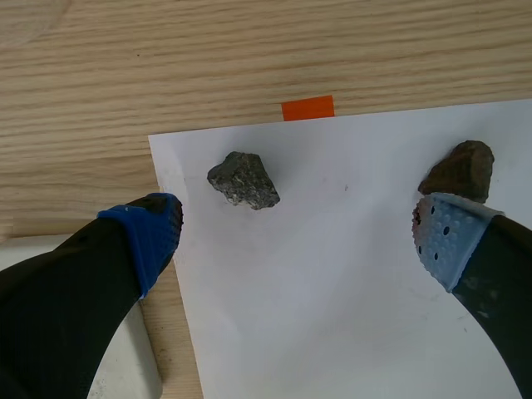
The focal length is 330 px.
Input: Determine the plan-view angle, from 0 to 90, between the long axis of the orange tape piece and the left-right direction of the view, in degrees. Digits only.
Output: 8
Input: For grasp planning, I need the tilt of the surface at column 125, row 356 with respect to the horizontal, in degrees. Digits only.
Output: 6
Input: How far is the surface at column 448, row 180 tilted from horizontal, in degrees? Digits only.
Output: 67
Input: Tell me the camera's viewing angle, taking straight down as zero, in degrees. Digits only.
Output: 19
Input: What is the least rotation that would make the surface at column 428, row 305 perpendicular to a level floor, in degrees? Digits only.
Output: 89
